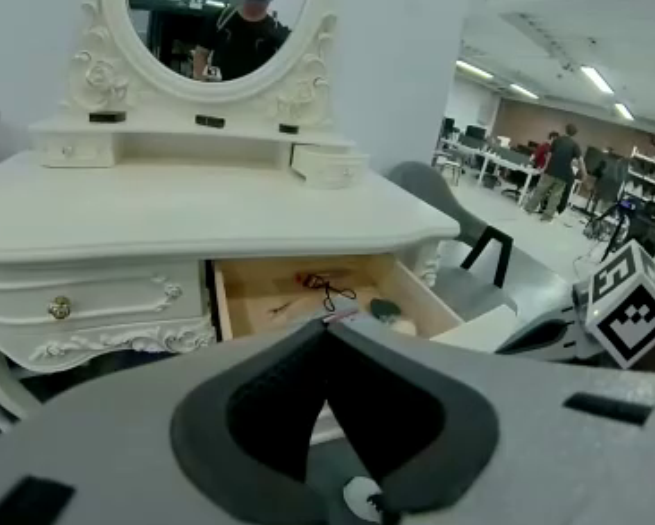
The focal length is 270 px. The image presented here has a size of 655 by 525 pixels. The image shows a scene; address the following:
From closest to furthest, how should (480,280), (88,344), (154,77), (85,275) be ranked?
(85,275), (88,344), (154,77), (480,280)

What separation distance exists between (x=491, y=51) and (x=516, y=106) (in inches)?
79.13

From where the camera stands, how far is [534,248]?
126.00 inches

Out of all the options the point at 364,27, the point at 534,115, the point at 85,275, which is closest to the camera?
the point at 85,275

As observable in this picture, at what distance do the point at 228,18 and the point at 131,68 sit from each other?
0.862 ft

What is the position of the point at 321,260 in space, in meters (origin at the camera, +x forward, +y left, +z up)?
(0.531, 0.012, 0.003)

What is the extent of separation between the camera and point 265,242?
364mm

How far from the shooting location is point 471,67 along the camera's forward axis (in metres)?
3.96

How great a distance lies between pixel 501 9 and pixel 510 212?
10.929 ft

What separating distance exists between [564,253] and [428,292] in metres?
4.22

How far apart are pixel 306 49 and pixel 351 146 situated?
11.04 inches

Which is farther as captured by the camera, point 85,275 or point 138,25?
point 138,25

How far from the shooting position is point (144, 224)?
1.070 feet

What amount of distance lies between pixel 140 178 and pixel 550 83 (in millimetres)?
7050

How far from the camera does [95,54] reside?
1.165 feet

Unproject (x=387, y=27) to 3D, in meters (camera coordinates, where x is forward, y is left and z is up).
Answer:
(0.591, -0.188, 0.676)

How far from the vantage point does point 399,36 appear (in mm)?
623

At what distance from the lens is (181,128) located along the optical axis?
18.57 inches

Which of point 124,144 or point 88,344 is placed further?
point 124,144

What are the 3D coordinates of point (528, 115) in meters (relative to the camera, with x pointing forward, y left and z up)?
(4.749, -4.709, 3.080)

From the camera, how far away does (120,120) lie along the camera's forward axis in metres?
0.42

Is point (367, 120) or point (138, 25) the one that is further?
point (367, 120)

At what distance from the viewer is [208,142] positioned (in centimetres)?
55.8
